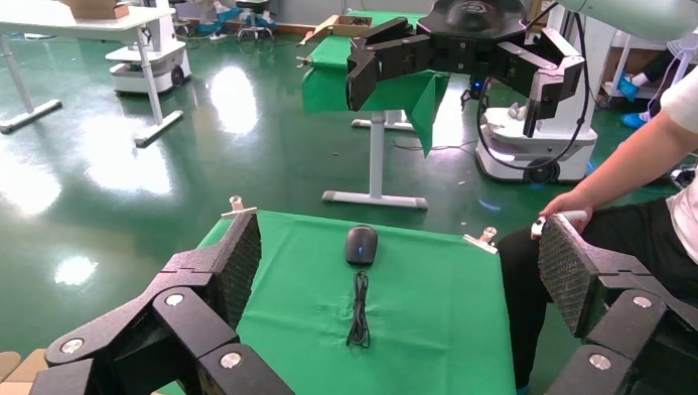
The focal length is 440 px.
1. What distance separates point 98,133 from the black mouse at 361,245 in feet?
8.5 ft.
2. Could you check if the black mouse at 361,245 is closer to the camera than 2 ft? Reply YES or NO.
NO.
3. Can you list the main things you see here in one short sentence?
I see a computer mouse with its cord on a cloth-covered table, robot grippers, a seated person, other tables, clips and some cardboard boxes.
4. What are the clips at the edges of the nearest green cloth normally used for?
Holding things in place
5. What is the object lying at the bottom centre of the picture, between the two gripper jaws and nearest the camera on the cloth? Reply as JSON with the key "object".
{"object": "bundled black cable"}
